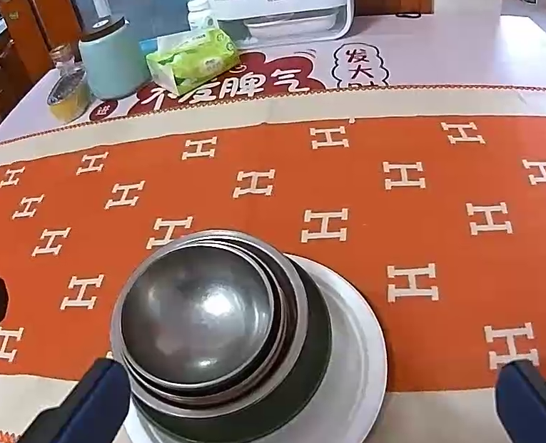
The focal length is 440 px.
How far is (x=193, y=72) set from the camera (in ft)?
2.225

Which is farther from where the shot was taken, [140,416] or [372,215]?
[372,215]

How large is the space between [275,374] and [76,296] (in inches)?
10.83

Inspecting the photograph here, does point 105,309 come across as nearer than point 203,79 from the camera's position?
Yes

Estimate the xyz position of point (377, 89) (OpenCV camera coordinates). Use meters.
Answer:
(0.151, -0.196, 0.611)

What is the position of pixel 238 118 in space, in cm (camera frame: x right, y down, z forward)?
(-5.1, -14.7, 61.1)

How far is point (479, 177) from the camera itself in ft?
1.495

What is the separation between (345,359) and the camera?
1.090ft

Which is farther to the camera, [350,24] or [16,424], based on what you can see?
[350,24]

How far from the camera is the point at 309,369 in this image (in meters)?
0.292

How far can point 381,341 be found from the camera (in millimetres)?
331

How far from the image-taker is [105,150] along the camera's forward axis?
2.040ft

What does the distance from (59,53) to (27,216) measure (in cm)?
49.8

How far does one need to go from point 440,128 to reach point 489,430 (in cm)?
38.1

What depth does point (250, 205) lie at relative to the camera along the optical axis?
48.6cm

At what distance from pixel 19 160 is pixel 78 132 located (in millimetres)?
121

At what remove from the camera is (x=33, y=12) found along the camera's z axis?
0.867m

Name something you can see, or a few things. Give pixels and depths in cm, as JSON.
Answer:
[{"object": "orange tablecloth", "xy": [383, 201], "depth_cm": 45.7}, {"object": "white plate", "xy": [355, 387], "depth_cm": 31.5}]
